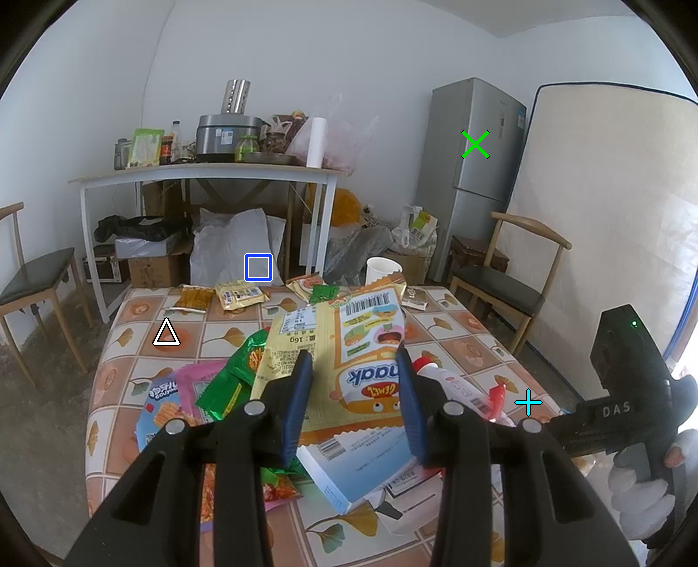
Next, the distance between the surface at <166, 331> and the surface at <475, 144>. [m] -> 1.939 metres
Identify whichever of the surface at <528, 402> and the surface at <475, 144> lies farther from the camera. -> The surface at <475, 144>
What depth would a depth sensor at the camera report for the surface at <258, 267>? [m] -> 1.453 metres
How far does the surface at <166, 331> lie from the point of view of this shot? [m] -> 0.364 metres
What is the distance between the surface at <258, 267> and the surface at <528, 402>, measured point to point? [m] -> 1.411 metres
